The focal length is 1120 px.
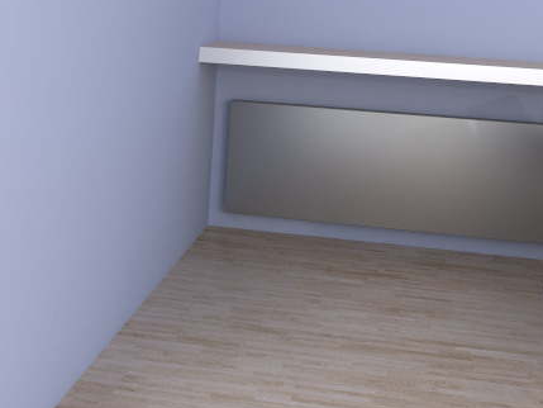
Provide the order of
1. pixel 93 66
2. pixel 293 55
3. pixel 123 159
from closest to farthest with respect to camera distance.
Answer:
pixel 93 66 → pixel 123 159 → pixel 293 55

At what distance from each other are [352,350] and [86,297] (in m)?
0.91

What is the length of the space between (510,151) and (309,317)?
1412mm

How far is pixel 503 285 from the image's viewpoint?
14.8ft

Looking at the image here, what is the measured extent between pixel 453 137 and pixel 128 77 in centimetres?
190

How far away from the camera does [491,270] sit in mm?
4735

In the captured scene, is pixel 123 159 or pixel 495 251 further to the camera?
pixel 495 251

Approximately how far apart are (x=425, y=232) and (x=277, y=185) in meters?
0.67

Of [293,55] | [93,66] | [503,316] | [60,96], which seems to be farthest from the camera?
[293,55]

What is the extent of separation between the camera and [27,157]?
8.27 feet

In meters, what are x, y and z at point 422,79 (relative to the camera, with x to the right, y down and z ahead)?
(0.64, -0.54, 4.91)

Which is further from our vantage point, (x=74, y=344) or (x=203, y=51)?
(x=203, y=51)

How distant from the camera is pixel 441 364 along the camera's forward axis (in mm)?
3553

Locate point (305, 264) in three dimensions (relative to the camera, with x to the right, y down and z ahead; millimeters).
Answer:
(133, 238, 4597)

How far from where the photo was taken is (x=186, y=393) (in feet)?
10.3

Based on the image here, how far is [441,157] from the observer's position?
16.0ft

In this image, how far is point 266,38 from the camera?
4.95 m

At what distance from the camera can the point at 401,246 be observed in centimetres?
503

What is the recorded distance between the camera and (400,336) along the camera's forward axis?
3786 millimetres

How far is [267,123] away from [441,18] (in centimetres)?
86

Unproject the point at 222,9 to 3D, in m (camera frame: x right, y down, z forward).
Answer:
(-0.22, -0.86, 4.95)

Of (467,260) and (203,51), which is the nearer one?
(203,51)

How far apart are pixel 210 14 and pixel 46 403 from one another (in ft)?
7.48
